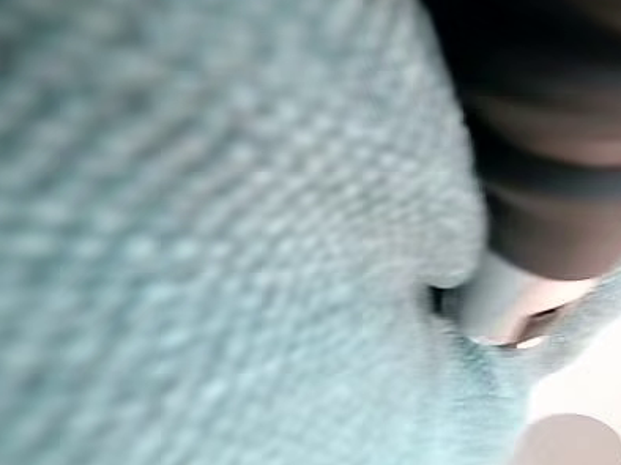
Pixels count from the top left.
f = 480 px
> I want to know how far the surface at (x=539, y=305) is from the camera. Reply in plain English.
Seen from the camera, the surface at (x=539, y=305) lies at a depth of 7.7 centimeters.
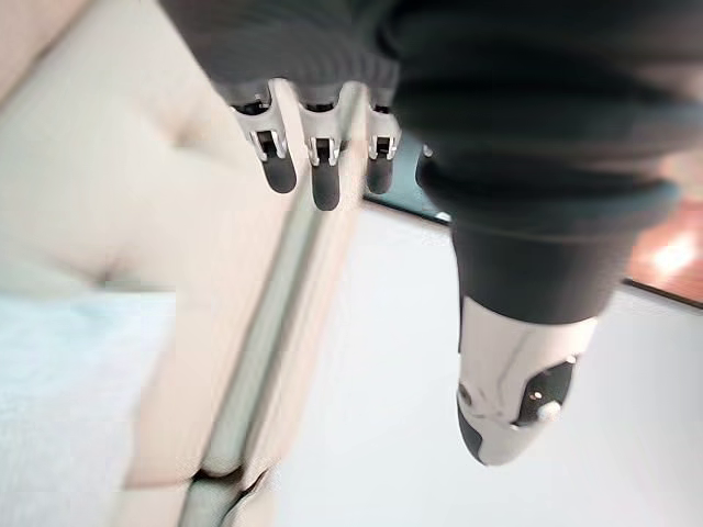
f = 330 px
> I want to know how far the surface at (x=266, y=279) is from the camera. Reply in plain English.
Seen from the camera, the surface at (x=266, y=279) lies at a depth of 54.4 centimeters.
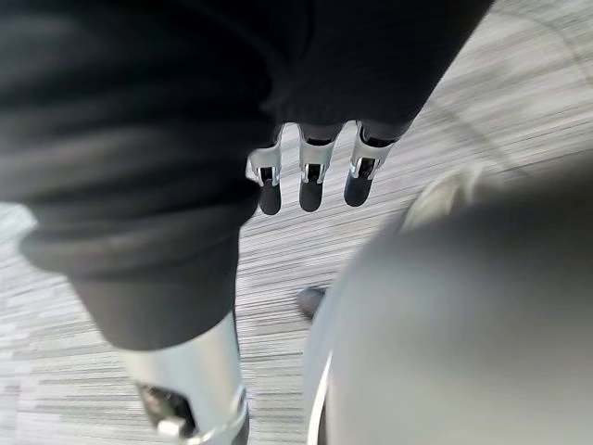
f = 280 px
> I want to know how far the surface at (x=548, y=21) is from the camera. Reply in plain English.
Seen from the camera, the surface at (x=548, y=21) lies at a depth of 54.5 centimeters.
